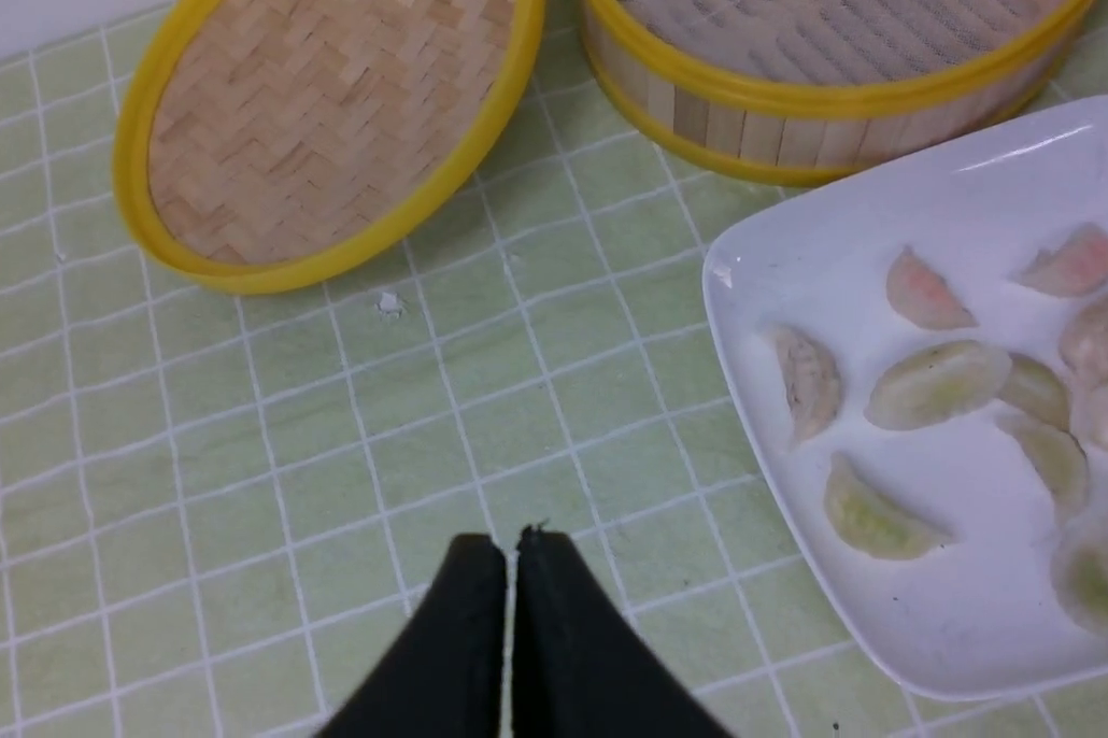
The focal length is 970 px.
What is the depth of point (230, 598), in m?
0.458
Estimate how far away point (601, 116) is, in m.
0.520
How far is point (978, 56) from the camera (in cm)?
42.7
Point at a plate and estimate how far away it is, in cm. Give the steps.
Pixel: (924, 610)
Endpoints: (918, 153), (1088, 674)
Size in the image = sqrt((1088 - 918)**2 + (674 - 153)**2) = 548 px
Actual size ~ 23.6 cm
Distance from the camera = focal length * actual size / size in the image = 970 * 23.6 / 548 = 41.8 cm
